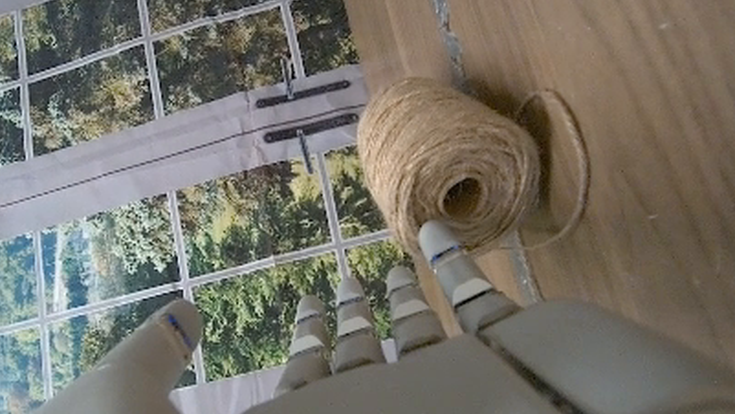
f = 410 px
Prompt: Can you tell me which is farther away, the surface at [54, 116] or the surface at [506, 138]?
Response: The surface at [54, 116].

Prompt: Please report the distance between the lens and the surface at [316, 94]. No need to be exact.
Response: 56 centimeters.

Prompt: How big is the depth gap between the surface at [8, 171] and the surface at [658, 184]? No need to be exact.
Response: 34 centimeters.

